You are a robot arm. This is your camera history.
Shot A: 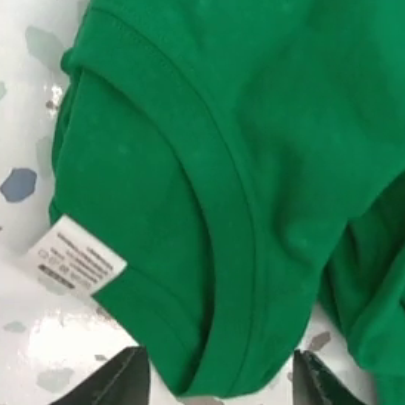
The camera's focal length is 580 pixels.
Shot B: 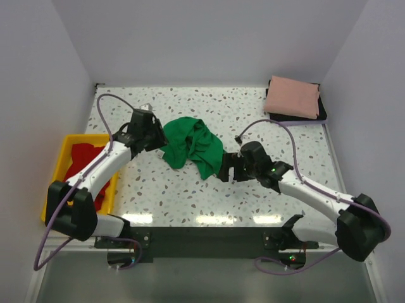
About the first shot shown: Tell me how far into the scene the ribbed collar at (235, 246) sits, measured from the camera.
Estimated at 241 mm.
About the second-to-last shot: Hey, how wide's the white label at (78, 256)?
That'd be about 31 mm.
